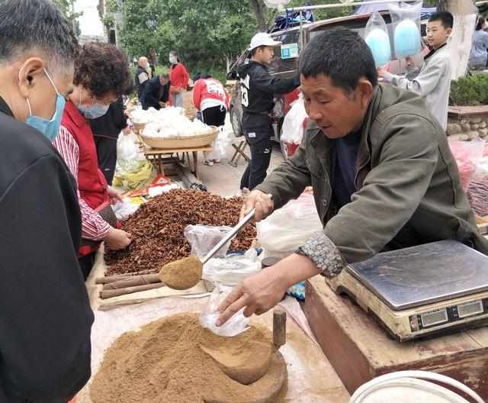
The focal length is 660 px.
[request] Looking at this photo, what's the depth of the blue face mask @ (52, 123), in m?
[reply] 1.73 m.
